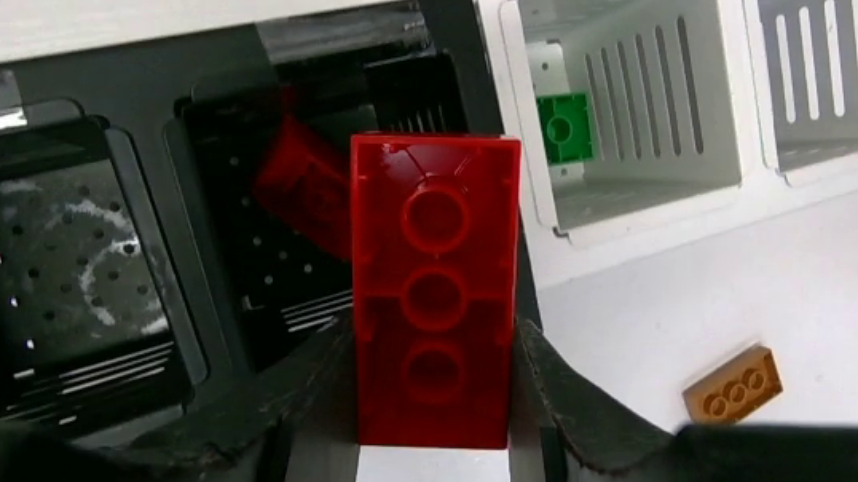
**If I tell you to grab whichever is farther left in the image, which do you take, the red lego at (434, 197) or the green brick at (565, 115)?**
the red lego

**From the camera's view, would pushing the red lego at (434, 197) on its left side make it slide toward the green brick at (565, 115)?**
yes

